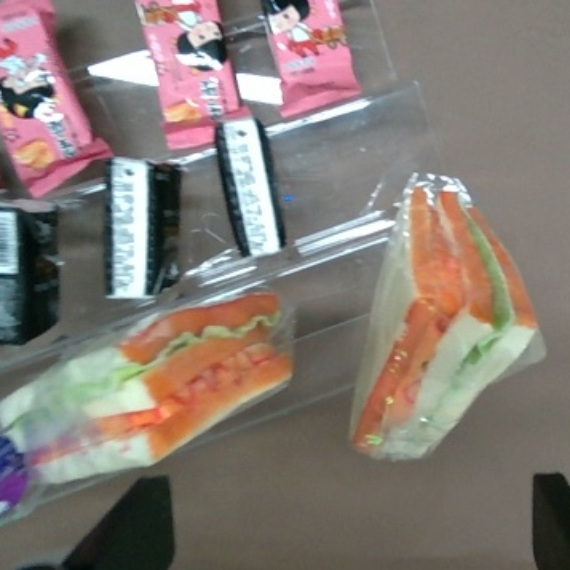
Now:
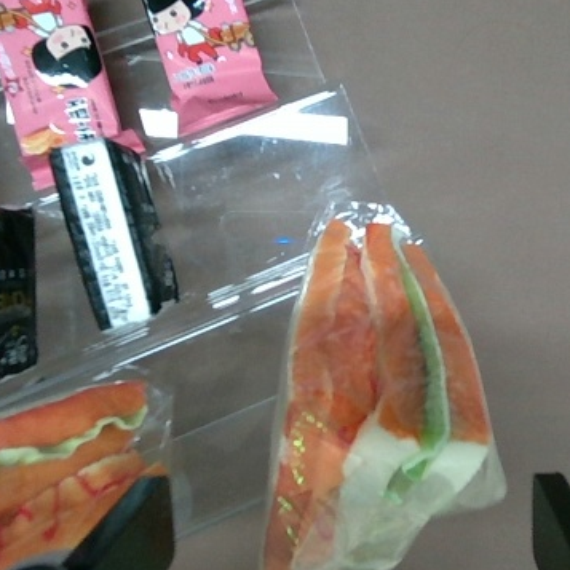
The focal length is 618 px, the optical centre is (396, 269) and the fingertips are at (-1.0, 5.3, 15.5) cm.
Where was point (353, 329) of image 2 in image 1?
[445, 259]
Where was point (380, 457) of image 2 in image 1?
[465, 337]
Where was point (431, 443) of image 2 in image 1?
[500, 327]
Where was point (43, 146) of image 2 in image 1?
[181, 115]
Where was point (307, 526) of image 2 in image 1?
[400, 391]
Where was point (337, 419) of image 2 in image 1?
[441, 311]
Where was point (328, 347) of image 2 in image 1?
[431, 268]
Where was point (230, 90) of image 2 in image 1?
[326, 79]
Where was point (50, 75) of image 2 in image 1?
[188, 60]
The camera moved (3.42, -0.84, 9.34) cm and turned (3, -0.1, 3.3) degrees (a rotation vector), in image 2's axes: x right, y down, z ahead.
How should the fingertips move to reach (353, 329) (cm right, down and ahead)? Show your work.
In image 1: (445, 259)
Lens distortion: small
With the camera's turn undone = (445, 259) rotated by (-3, 0.1, -3.3) degrees = (446, 289)
Parallax in x = 446 - 353 = 93 px
Pixels from centre = 446 - 396 = 50 px
Depth = (focal length * move right - pixels from centre * move ahead) / parallax = (618 * 3.42 - 50 * 9.34) / 93 = (2113.56 - 467) / 93 = 1646.56 / 93 = 17.7 cm
Right of the camera = (x - centre x) * depth / focal length = (353 - 396) * 17.7 / 618 = -1.2 cm
Down from the camera = (y - centre y) * depth / focal length = (329 - 269) * 17.7 / 618 = 1.7 cm
From the fingertips = (right, down, depth) - fingertips = (-1.2, 1.7, 17.7) - (-1.0, 5.3, 15.5) = (-0.2, -3.6, 2.2) cm
Between the fingers? no
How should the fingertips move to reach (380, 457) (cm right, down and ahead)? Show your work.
In image 1: (465, 337)
Lens distortion: small
With the camera's turn undone = (465, 337) rotated by (-3, 0.1, -3.3) degrees = (471, 366)
Parallax in x = 471 - 380 = 91 px
Pixels from centre = 471 - 396 = 75 px
Depth = (focal length * move right - pixels from centre * move ahead) / parallax = (618 * 3.42 - 75 * 9.34) / 91 = (2113.56 - 700.5) / 91 = 1413.06 / 91 = 15.5 cm
Right of the camera = (x - centre x) * depth / focal length = (380 - 396) * 15.5 / 618 = -0.4 cm
Down from the camera = (y - centre y) * depth / focal length = (457 - 269) * 15.5 / 618 = 4.7 cm
From the fingertips = (right, down, depth) - fingertips = (-0.4, 4.7, 15.5) - (-1.0, 5.3, 15.5) = (0.6, -0.6, 0.0) cm
Between the fingers? yes
